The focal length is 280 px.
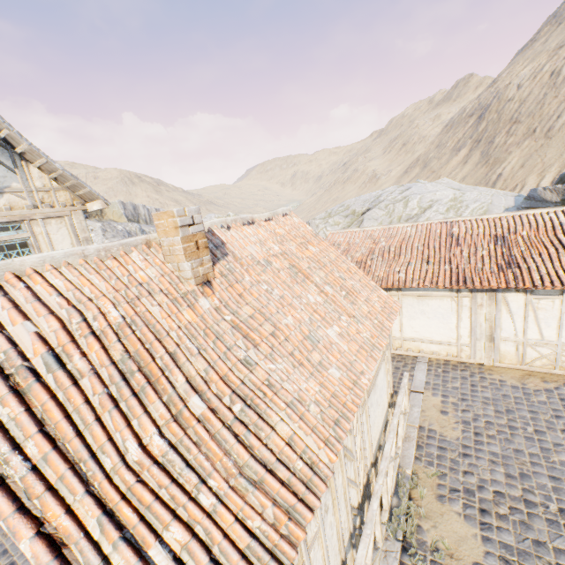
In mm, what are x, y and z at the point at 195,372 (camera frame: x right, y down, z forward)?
(-1065, 1098, 3461)

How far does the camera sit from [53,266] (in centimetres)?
349

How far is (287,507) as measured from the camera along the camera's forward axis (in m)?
2.96

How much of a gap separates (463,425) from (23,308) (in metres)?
9.27

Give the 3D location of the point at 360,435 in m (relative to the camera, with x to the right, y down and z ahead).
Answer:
(1.37, 2.68, 4.95)

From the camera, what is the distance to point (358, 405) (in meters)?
4.84

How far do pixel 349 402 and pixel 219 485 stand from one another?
229 cm

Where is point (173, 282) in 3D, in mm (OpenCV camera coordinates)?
(-1672, -7, 4332)

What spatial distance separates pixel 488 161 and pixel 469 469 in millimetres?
47760

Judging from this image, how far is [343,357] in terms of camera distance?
16.6ft

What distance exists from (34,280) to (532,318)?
1157cm

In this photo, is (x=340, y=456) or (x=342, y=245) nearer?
(x=340, y=456)

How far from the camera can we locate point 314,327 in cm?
533

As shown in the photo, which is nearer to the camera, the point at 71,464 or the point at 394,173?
the point at 71,464

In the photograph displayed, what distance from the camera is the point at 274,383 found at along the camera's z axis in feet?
12.9

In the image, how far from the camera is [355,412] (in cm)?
432

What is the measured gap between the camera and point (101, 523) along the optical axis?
7.21 feet

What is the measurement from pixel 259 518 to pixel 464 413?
7259 mm

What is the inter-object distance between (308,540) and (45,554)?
258 cm

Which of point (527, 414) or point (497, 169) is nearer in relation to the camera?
point (527, 414)

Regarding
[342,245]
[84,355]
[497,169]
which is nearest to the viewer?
[84,355]

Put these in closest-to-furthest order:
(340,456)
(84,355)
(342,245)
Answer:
(84,355), (340,456), (342,245)

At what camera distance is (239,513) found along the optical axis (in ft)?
8.92
